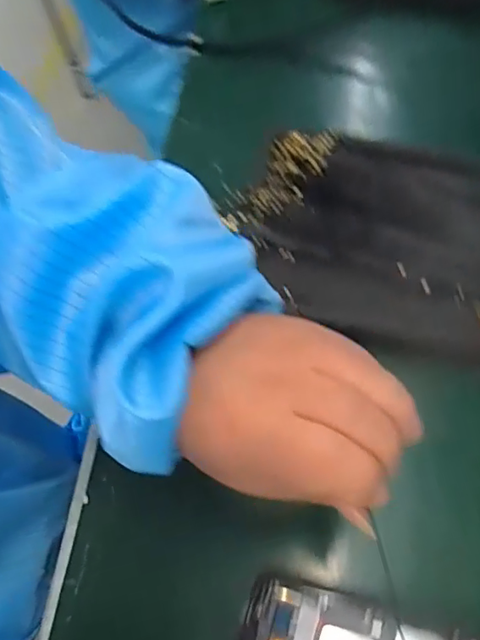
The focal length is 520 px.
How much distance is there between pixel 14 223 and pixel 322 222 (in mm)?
224

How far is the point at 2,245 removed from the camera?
0.699 feet

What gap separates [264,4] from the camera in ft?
1.653

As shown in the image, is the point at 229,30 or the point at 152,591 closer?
the point at 152,591

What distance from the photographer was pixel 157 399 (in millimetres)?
184

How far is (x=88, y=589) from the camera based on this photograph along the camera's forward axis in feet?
1.055

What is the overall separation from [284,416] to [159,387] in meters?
0.045

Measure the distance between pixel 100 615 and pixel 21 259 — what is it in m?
0.237

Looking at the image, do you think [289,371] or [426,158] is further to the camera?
[426,158]

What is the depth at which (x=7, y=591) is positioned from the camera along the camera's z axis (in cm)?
26.8

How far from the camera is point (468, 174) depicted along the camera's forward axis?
398mm

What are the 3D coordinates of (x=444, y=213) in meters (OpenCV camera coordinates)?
(0.146, -0.065, 0.380)

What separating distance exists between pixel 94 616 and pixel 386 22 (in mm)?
515

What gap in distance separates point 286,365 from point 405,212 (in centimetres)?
23.5

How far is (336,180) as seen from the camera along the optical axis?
39.7 cm

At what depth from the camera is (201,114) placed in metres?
0.505

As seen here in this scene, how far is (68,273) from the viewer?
224 millimetres

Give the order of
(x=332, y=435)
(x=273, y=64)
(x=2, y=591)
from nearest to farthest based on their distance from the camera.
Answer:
(x=332, y=435) < (x=2, y=591) < (x=273, y=64)

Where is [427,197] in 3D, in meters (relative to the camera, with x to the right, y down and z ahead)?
(0.137, -0.077, 0.390)

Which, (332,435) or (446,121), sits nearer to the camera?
(332,435)

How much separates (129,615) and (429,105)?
0.496 m

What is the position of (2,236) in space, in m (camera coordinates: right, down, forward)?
(-0.085, -0.024, 0.214)

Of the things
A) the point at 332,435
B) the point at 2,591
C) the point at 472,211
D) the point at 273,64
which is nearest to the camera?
the point at 332,435
